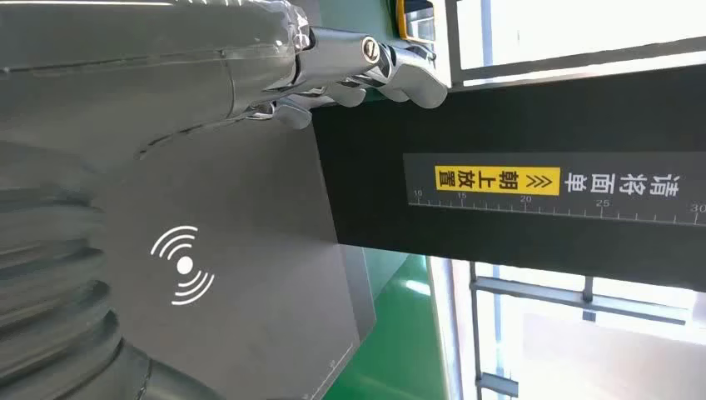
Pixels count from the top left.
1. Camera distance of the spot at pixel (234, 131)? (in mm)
260
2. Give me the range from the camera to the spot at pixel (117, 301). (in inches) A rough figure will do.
8
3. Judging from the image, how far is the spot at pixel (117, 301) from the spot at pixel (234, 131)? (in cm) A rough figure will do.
13
